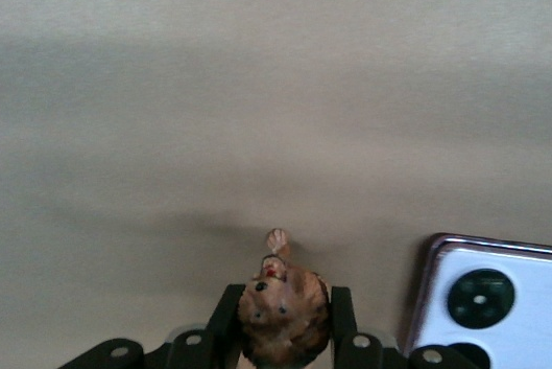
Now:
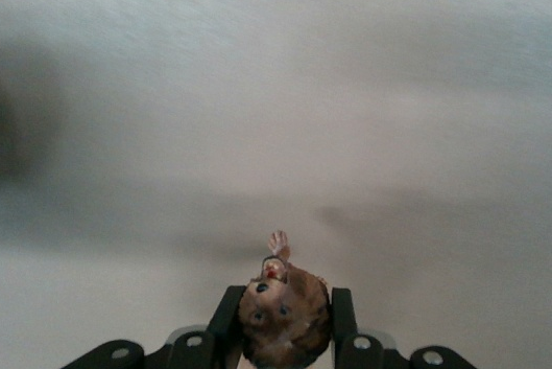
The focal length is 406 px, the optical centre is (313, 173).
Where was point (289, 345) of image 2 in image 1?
moved
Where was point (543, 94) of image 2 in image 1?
out of view
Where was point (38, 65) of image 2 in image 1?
out of view
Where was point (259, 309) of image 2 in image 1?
moved
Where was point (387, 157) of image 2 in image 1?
out of view
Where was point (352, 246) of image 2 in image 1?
out of view
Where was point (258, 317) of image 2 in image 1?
moved
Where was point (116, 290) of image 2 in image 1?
out of view
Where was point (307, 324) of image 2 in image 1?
moved
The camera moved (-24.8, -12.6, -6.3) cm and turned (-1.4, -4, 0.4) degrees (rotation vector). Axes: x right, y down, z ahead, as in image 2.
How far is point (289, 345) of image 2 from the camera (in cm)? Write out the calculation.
Same point in image 1: it moved, so can't triangulate
Depth ≈ 12.6 cm
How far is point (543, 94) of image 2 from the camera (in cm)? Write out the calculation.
Same point in image 1: out of view, so can't triangulate
Depth ≈ 19.9 cm
